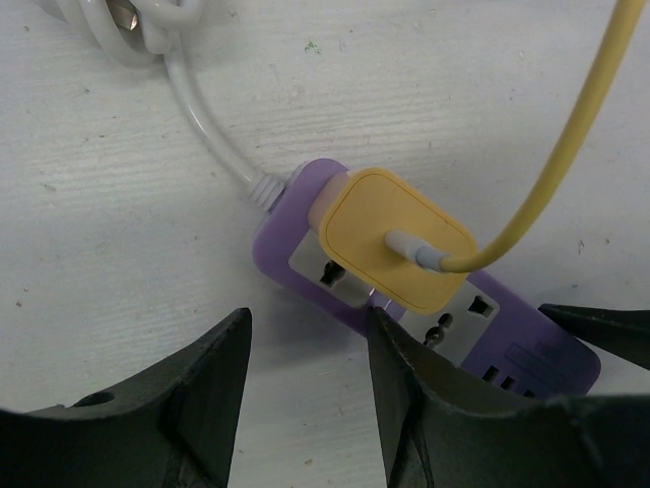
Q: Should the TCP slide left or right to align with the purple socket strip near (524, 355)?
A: right
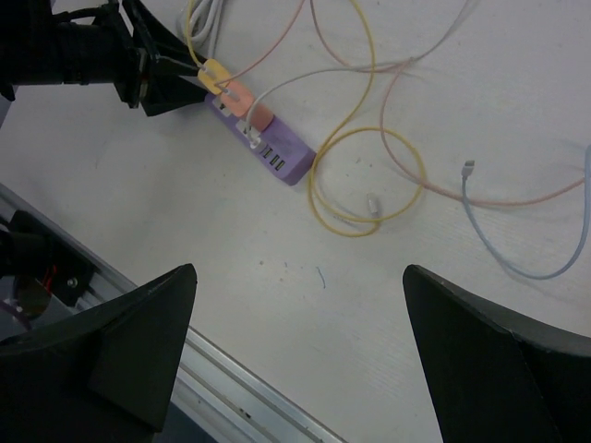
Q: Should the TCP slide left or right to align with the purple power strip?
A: left
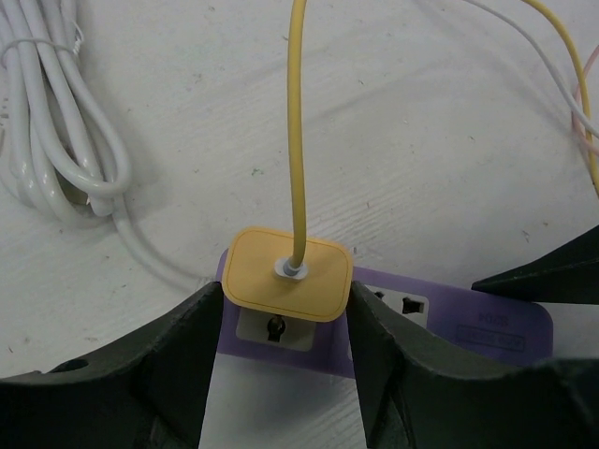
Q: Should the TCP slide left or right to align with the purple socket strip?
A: right
